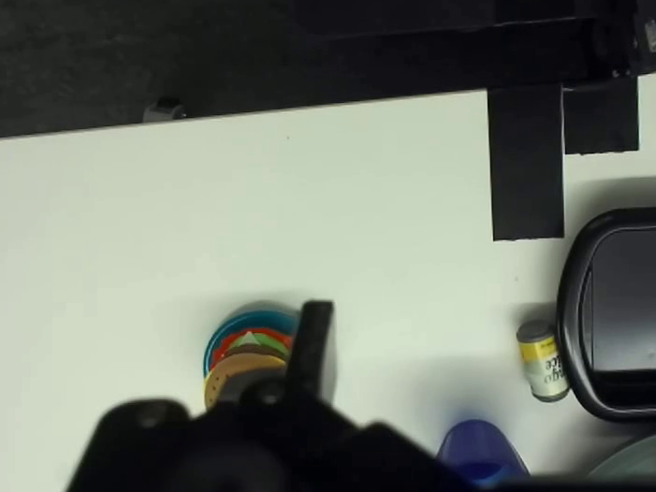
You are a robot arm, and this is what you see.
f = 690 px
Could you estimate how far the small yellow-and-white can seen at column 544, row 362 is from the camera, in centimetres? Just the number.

47.8

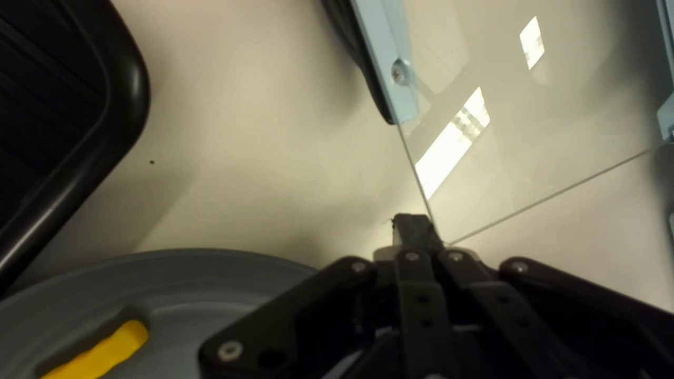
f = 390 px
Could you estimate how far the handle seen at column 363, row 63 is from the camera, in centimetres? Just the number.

15.2

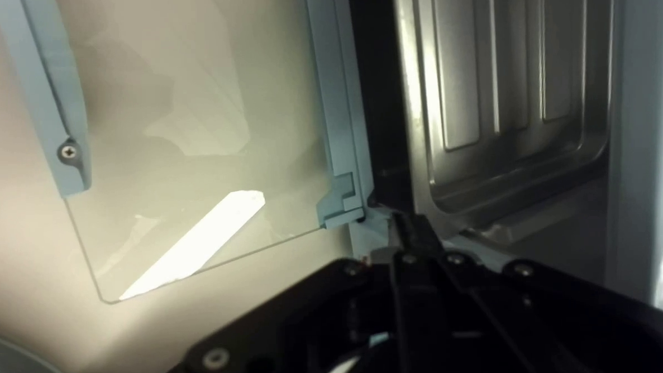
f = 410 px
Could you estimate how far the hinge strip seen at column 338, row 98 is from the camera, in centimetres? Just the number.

23.2

